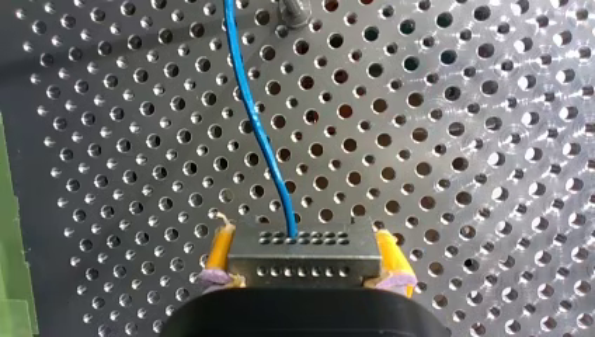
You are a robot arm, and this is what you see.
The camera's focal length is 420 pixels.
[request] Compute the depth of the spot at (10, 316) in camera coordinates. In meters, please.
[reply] Approximately 0.286 meters.
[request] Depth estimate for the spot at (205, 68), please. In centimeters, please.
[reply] The camera is 25.5 centimeters from the spot at (205, 68).
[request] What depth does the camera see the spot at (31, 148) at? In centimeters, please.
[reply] That's 27.0 centimeters.
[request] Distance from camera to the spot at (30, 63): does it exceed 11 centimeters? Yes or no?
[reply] Yes
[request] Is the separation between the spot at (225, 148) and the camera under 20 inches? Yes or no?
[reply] Yes
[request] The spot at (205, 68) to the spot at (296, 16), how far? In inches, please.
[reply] Estimated: 2.5 inches.
